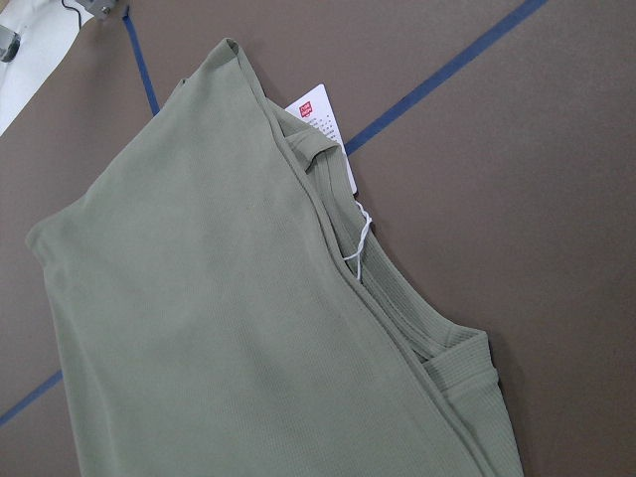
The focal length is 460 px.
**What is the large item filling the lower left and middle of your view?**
It is a greyish-green piece of fabric that looks like a garment.

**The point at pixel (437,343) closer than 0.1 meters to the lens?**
No

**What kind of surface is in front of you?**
It is a plain brown surface marked with blue lines.

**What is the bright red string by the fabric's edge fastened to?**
The string is white, not red.

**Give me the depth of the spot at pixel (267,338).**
0.331 meters

